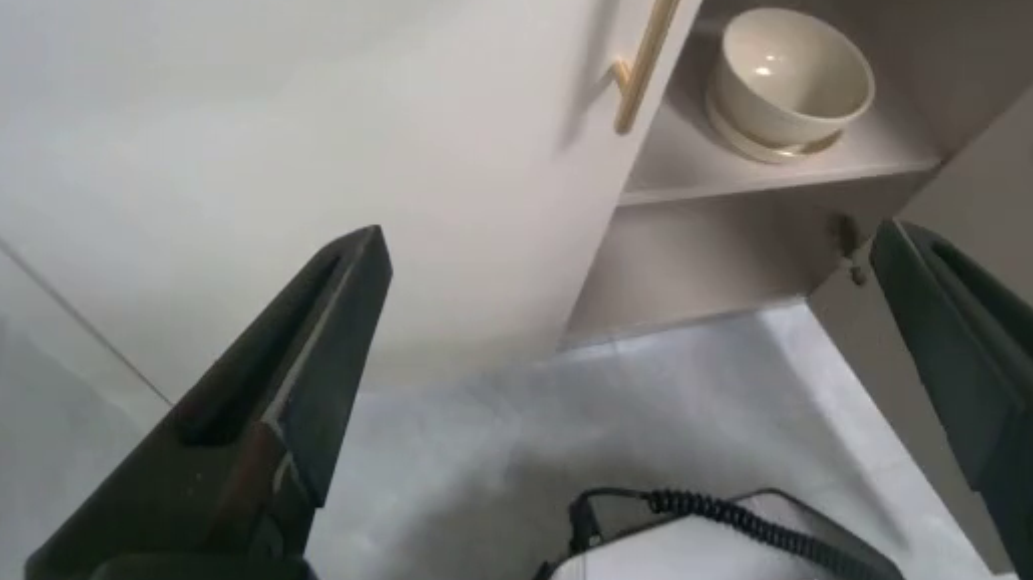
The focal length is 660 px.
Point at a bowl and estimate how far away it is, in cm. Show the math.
Pixel: (791, 87)
Opposite edges: (723, 48), (857, 115)
Apparent size = sqrt((857 - 723)^2 + (115 - 48)^2) = 150 px
True size: about 13.7 cm
Distance = focal length * true size / apparent size = 660 * 13.7 / 150 = 60.3 cm
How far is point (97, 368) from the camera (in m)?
0.500
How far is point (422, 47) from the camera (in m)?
0.331
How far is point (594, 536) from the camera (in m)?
0.606
